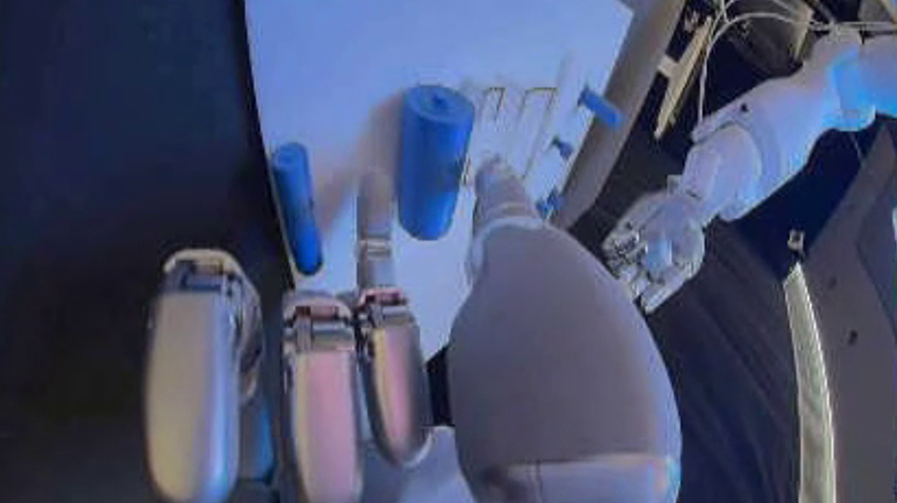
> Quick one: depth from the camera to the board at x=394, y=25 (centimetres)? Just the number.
10.6
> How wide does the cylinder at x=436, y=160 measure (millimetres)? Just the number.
32
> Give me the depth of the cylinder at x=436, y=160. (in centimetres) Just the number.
12.6
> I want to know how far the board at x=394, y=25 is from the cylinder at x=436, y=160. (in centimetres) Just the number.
5.0
